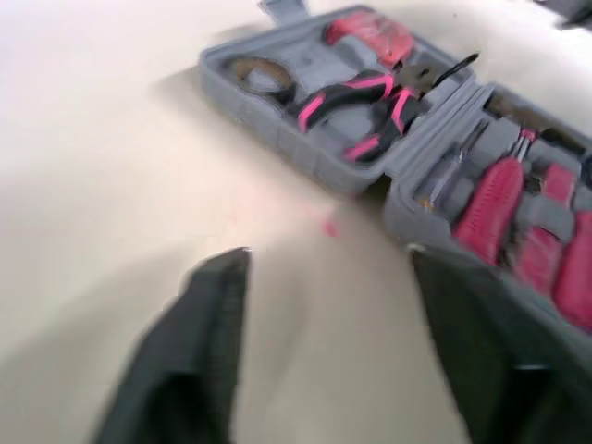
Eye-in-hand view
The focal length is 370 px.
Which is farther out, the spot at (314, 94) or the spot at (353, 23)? the spot at (353, 23)
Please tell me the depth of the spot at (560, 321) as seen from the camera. 15.1 centimetres
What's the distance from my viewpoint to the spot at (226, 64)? 20.2 centimetres
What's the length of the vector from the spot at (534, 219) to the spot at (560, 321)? 6.3 centimetres
